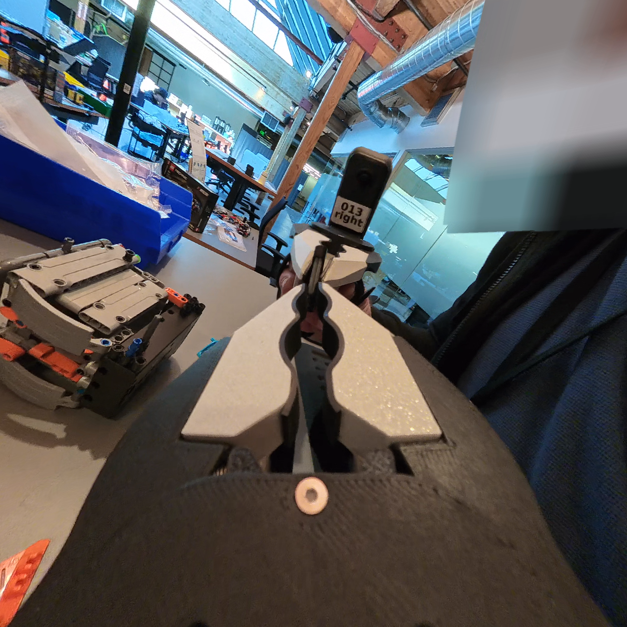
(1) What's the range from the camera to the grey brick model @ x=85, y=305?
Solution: 18.5 cm.
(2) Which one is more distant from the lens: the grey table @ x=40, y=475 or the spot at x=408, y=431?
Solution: The grey table @ x=40, y=475.
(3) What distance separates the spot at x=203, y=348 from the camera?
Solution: 33.5 cm.
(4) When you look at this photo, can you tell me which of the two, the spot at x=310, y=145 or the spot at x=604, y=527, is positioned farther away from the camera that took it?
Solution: The spot at x=310, y=145.
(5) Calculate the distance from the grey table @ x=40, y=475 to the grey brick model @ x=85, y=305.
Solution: 11.0 cm.
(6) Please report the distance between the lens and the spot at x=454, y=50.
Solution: 195.8 cm.
